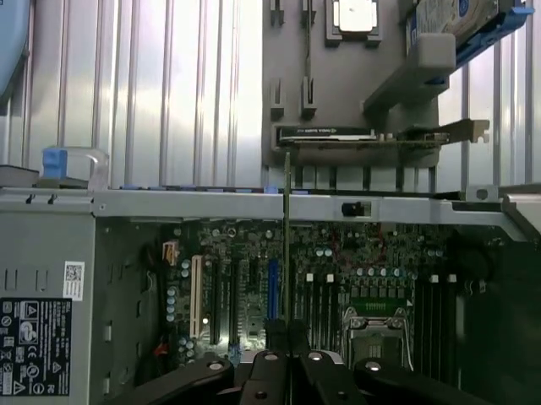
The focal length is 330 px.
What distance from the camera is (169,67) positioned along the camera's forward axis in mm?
389

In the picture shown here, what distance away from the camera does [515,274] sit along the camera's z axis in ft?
0.939

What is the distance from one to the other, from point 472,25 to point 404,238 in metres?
0.212

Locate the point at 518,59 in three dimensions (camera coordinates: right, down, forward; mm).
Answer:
(306, -181, 405)

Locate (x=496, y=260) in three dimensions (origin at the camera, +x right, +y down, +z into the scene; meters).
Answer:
(0.214, 0.051, 0.311)

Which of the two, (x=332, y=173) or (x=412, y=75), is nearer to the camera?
(x=412, y=75)

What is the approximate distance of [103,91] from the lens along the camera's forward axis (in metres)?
0.386

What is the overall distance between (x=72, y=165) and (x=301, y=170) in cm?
26.6

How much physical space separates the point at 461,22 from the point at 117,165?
0.372 m

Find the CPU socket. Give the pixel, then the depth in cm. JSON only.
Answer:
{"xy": [375, 325], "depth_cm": 36.4}

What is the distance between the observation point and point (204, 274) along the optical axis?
36.5 cm

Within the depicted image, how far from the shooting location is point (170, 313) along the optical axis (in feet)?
1.172

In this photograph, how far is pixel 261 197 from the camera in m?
0.219

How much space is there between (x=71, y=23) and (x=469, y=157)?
0.499 meters

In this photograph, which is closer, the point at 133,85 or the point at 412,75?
the point at 412,75

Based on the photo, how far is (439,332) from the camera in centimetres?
36.9

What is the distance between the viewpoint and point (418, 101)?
0.388 meters

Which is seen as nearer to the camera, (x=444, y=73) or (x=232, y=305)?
(x=444, y=73)
